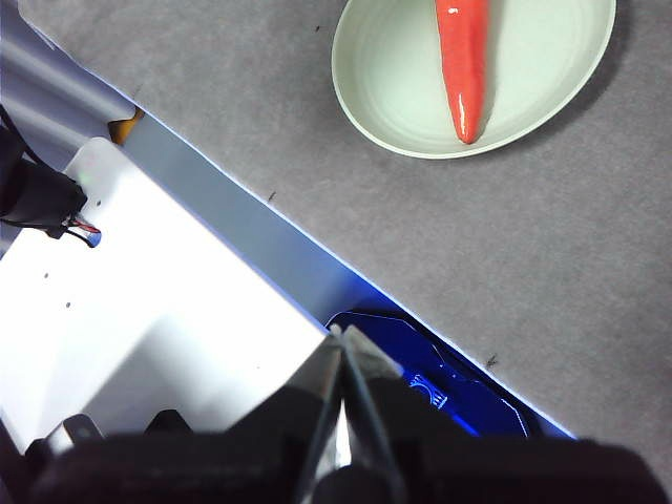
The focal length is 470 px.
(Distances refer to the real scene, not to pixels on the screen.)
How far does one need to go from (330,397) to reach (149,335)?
1.174 feet

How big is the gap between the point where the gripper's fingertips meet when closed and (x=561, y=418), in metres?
0.207

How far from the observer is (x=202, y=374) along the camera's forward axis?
15.06 inches

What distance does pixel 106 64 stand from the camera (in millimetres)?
520

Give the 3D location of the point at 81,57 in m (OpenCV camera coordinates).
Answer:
(-0.299, -0.220, 0.541)

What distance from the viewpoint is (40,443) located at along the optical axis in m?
0.365

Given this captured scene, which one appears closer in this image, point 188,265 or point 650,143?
point 650,143

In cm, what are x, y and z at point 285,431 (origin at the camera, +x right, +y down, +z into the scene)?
(-1.0, 3.0, 7.8)

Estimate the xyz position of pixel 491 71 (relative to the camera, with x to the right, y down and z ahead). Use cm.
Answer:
(10.7, -13.0, 34.7)

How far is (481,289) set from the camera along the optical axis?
0.314 metres

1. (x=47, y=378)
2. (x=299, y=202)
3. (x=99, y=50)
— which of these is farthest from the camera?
(x=99, y=50)

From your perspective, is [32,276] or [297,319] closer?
[297,319]

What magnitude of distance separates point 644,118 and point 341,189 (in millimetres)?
208

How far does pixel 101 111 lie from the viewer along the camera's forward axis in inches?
61.98

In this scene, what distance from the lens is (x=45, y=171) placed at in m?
0.450

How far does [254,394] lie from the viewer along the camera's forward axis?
0.360 meters

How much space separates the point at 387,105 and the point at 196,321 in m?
0.236

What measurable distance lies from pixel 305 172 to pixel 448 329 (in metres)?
0.172

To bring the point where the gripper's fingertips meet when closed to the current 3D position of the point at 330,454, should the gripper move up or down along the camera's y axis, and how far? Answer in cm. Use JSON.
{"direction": "down", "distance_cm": 2.1}

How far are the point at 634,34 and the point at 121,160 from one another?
453 millimetres

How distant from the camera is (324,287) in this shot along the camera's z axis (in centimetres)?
116.6

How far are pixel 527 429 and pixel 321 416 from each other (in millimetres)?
844

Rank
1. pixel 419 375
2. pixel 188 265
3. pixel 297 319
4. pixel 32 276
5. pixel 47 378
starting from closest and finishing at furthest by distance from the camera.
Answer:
1. pixel 297 319
2. pixel 188 265
3. pixel 47 378
4. pixel 32 276
5. pixel 419 375

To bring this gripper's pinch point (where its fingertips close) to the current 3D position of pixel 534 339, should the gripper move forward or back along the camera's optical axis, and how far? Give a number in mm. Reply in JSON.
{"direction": "forward", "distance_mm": 161}

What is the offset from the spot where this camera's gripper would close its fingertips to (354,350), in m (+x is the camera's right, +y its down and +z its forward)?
(0.003, -0.002, -0.018)

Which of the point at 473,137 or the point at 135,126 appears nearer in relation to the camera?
the point at 473,137

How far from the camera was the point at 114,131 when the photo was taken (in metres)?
1.627
